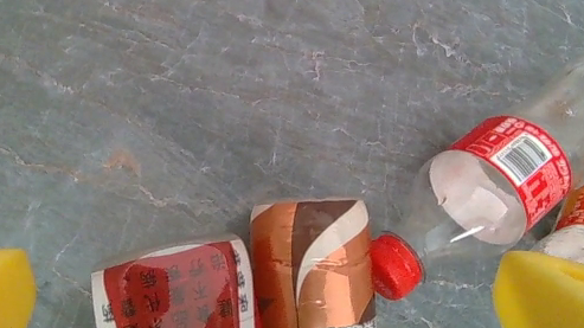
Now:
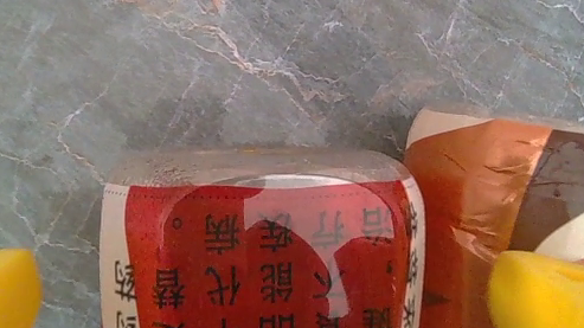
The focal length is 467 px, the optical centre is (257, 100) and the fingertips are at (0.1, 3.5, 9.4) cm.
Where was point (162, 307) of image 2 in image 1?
[127, 317]
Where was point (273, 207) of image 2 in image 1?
[169, 263]
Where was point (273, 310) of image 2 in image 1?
[176, 309]
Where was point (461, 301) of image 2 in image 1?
[280, 297]
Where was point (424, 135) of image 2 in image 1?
[254, 219]
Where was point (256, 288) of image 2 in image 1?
[167, 300]
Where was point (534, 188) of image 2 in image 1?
[295, 231]
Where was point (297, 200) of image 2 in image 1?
[179, 257]
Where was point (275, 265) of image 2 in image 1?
[174, 289]
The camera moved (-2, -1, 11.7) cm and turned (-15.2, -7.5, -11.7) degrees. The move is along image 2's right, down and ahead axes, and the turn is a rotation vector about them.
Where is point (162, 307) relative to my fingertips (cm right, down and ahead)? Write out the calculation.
Same point in image 1: (127, 317)
Lens distortion: small
Without the rotation = (127, 317) rotated by (15.2, 7.5, 11.7) degrees = (173, 155)
Shift in y = 155 - 307 = -152 px
Pixels from centre = 155 - 100 = 55 px
Depth = (focal length · move down - pixels from centre · move ahead) / shift = (467 · (-1) - 55 · 11.7) / (-152) = (-467 - 643.5) / (-152) = -1110.5 / (-152) = 7.3 cm
Right of the camera = (x - centre x) · depth / focal length = (162 - 257) · 7.3 / 467 = -1.5 cm
Down from the camera = (y - centre y) · depth / focal length = (307 - 100) · 7.3 / 467 = 3.2 cm
Offset = (right, down, depth) - fingertips = (-1.5, 3.2, 7.3) - (0.1, 3.5, 9.4) = (-1.6, -0.3, -2.1) cm
Would the fingertips close on that exact spot? maybe
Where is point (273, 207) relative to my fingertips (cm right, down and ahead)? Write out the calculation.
Same point in image 1: (169, 263)
Lens distortion: small
Without the rotation = (169, 263) rotated by (15.2, 7.5, 11.7) degrees = (217, 118)
Shift in y = 118 - 207 = -89 px
Pixels from centre = 118 - 100 = 18 px
Depth = (focal length · move down - pixels from centre · move ahead) / shift = (467 · (-1) - 18 · 11.7) / (-89) = (-467 - 210.6) / (-89) = -677.6 / (-89) = 7.6 cm
Right of the camera = (x - centre x) · depth / focal length = (273 - 257) · 7.6 / 467 = 0.3 cm
Down from the camera = (y - centre y) · depth / focal length = (207 - 100) · 7.6 / 467 = 1.7 cm
Offset = (right, down, depth) - fingertips = (0.3, 1.7, 7.6) - (0.1, 3.5, 9.4) = (0.2, -1.8, -1.8) cm
Would the fingertips close on that exact spot? no
